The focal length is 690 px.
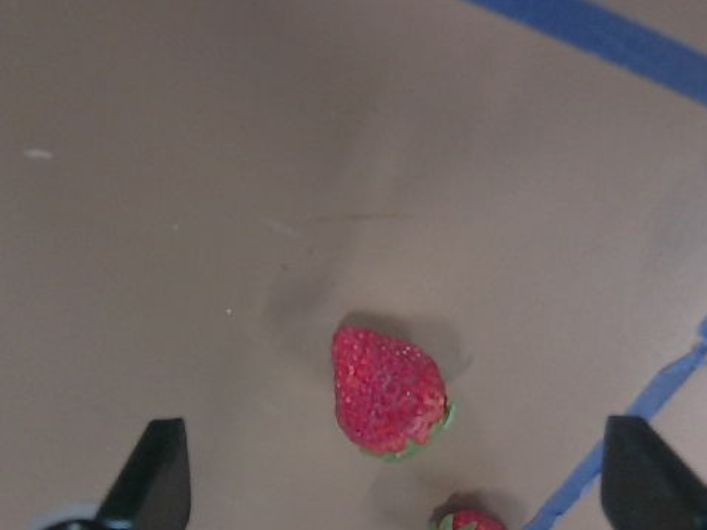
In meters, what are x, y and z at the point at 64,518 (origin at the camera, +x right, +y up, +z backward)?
(-0.098, -0.086, -0.232)

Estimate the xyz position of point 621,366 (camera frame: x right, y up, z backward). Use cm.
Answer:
(8.0, -3.0, -20.6)

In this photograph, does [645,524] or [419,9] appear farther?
[419,9]

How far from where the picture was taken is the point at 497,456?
226 mm

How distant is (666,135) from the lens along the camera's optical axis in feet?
0.546

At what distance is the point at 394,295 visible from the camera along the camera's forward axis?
18.8cm

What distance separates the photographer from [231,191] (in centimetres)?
16.9

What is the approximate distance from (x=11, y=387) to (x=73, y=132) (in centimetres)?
8.5

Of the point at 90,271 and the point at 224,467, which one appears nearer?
the point at 90,271

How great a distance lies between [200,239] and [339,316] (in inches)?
1.72

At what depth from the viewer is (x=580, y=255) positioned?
184 millimetres

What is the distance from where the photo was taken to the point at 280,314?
0.190 meters

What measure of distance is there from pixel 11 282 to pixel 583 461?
0.182 meters

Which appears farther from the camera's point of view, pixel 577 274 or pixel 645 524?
pixel 577 274

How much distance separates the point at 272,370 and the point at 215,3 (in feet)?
0.335

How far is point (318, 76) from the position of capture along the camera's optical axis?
0.154 m

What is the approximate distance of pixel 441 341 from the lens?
0.649ft

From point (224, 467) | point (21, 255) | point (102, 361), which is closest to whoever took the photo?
point (21, 255)

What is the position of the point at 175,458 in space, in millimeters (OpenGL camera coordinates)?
(-34, -37, -133)

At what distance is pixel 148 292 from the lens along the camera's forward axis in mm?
183

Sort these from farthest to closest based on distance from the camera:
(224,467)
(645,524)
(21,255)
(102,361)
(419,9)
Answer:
(224,467) > (102,361) > (21,255) > (419,9) > (645,524)

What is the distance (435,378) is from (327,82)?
0.083 meters

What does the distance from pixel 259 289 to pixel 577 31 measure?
0.326ft
